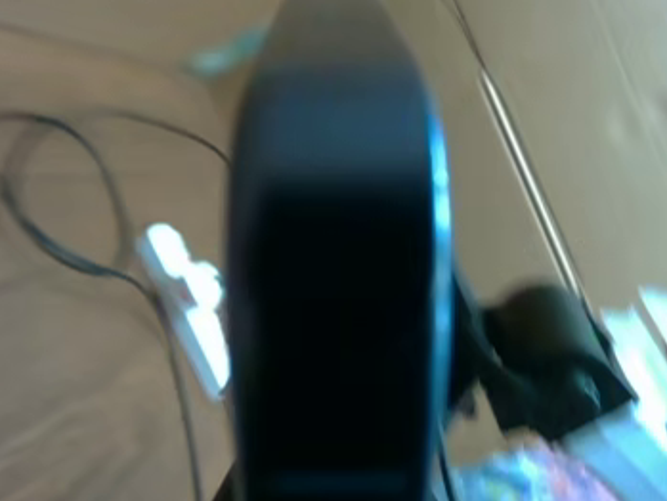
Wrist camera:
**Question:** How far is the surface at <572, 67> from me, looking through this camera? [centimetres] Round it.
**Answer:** Roughly 95 cm from the viewpoint.

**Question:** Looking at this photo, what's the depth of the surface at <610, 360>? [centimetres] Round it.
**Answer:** Estimated at 35 cm.

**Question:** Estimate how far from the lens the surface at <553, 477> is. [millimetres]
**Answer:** Roughly 1064 mm from the viewpoint.

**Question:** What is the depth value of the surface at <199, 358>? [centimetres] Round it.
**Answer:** I'd say 72 cm.

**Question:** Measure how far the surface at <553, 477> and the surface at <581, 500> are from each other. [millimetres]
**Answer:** Straight line: 60 mm.

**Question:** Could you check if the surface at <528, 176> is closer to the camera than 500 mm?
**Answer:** No

